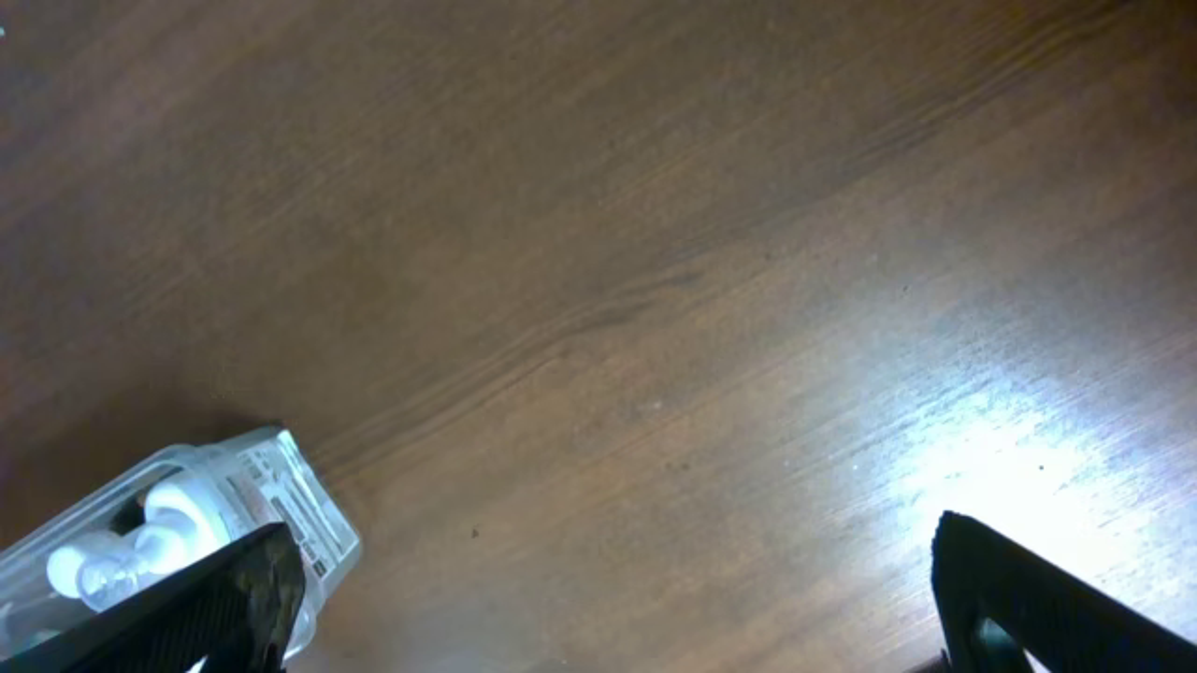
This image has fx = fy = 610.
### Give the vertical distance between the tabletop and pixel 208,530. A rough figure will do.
10 cm

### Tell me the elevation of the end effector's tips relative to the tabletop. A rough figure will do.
30 cm

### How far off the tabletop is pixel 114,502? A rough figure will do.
9 cm

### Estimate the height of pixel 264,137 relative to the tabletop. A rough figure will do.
0 cm

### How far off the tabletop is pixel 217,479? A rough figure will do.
9 cm

